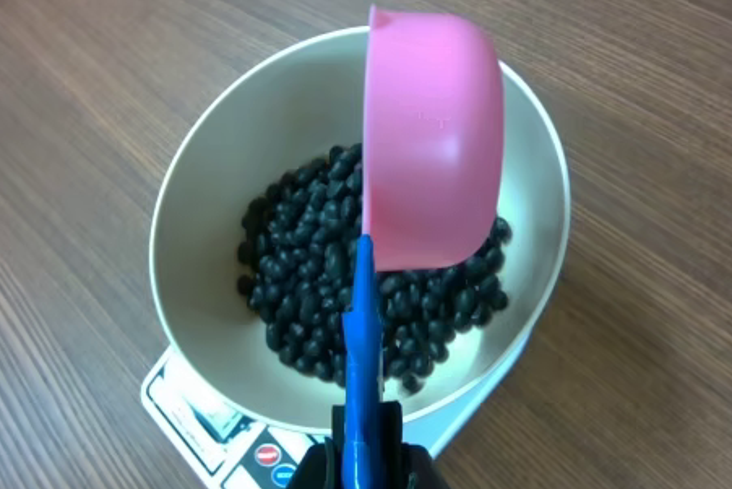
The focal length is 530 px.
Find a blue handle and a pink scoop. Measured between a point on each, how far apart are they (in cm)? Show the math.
Blue handle: at (361, 460), depth ~ 7.8 cm
Pink scoop: at (432, 130), depth ~ 13.2 cm
Difference in the image plane ~ 6.6 cm
Depth difference = 13.2 - 7.8 = 5.4 cm
Distance = sqrt(difference in the image plane**2 + depth difference**2) = sqrt(6.6**2 + 5.4**2) = 8.5 cm
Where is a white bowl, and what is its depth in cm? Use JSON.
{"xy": [284, 114], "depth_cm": 25.3}
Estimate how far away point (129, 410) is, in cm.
32.2
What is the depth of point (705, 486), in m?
0.229
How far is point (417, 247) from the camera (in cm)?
14.6
